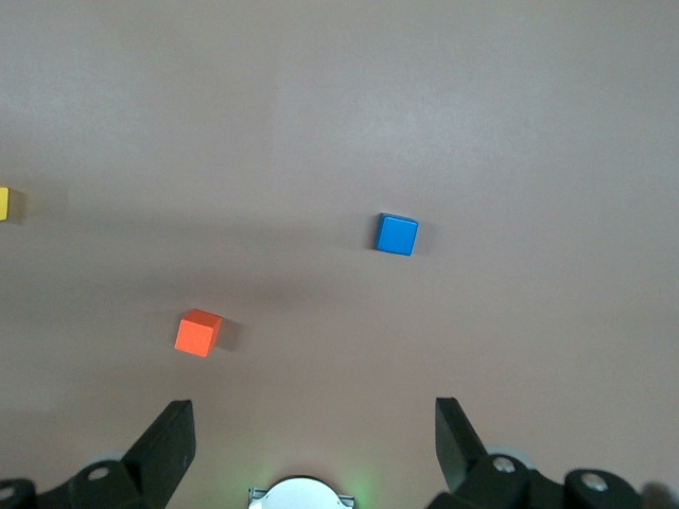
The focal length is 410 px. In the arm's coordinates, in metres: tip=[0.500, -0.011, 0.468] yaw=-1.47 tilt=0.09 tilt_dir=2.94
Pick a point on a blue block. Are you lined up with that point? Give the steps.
Blue block: pixel (397, 232)
Where the gripper would land: (339, 234)
Gap right in the image ~ 0.082 m
Gap up in the image ~ 0.008 m
Image right, in the arm's axes = (cos(yaw), sin(yaw)) = (cos(-1.47), sin(-1.47)) = (0.101, -0.995)
Image up, in the arm's axes = (-sin(yaw), cos(yaw)) = (0.995, 0.101)
Move = gap right * image right + gap up * image up = 0.082 * (0.101, -0.995) + 0.008 * (0.995, 0.101) = (0.016, -0.081) m
Target = tip + move = (0.500, -0.011) + (0.016, -0.081) = (0.516, -0.092) m
Length of the move = sqrt(0.016**2 + (-0.081)**2) = 0.083 m
Lined up (within 0.02 m)? 0.083 >= 0.02, so no
